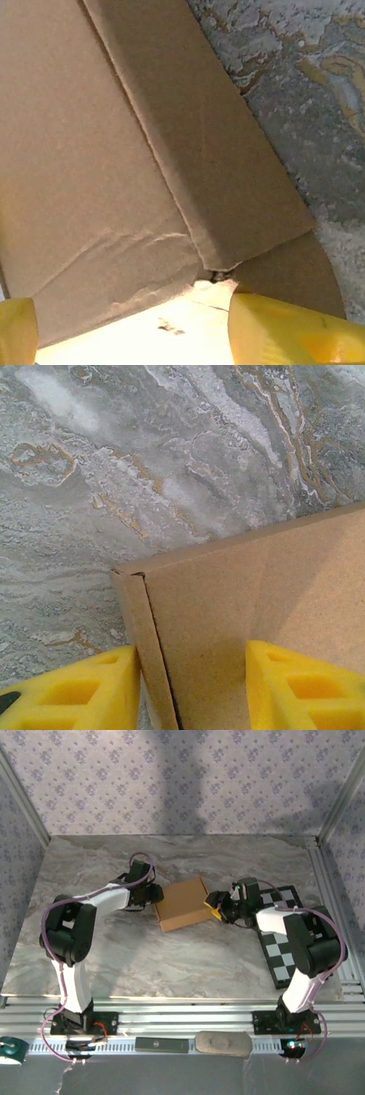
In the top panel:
The lateral shift required before the jaws line up with the box @ [97, 147] is 1 cm left.
As shown by the wrist cam, the gripper reaches the box @ [97, 147] in aim by moving up.
In camera coordinates, the box @ [97, 147] has a depth of 12 cm.
